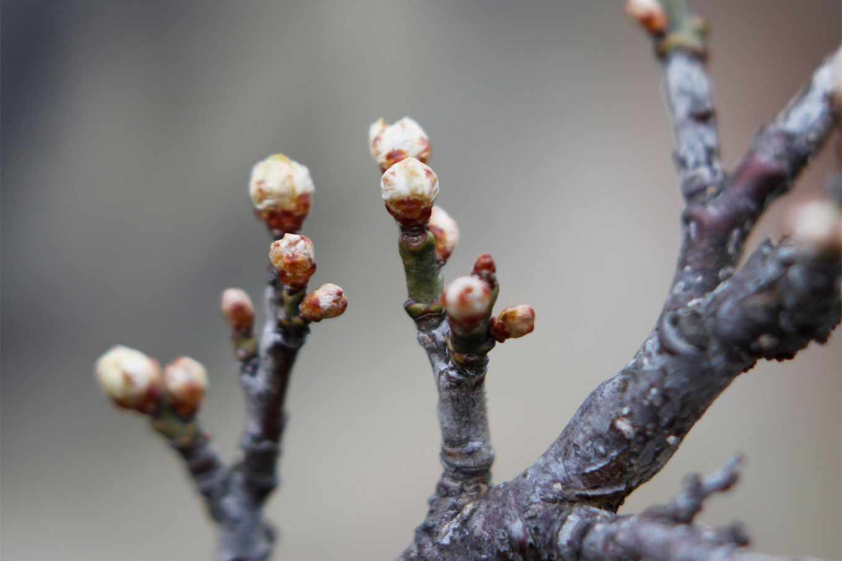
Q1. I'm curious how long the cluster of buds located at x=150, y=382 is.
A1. 10 millimeters.

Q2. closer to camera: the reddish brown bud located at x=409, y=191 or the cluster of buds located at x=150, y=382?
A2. The reddish brown bud is in front.

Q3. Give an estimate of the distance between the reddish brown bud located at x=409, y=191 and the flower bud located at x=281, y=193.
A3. I'd say 13 millimeters.

